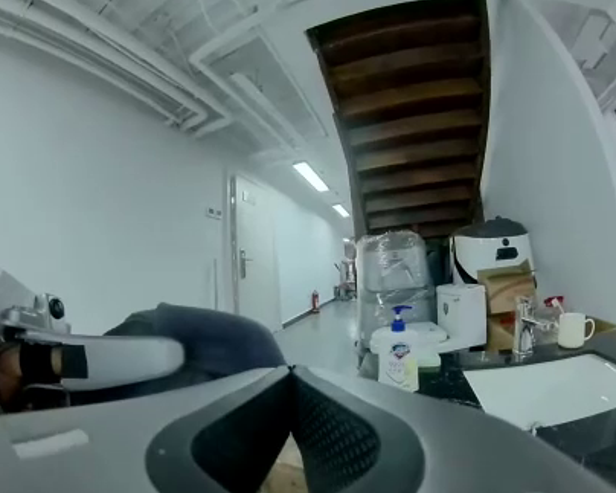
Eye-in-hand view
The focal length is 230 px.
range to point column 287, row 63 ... 1.47 m
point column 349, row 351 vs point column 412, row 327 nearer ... point column 412, row 327
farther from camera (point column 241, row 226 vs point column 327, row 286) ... point column 327, row 286
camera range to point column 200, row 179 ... 2.06 m
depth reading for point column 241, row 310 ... 2.35 m
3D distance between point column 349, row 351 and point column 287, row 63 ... 2.57 m
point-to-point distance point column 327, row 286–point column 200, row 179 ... 3.17 m
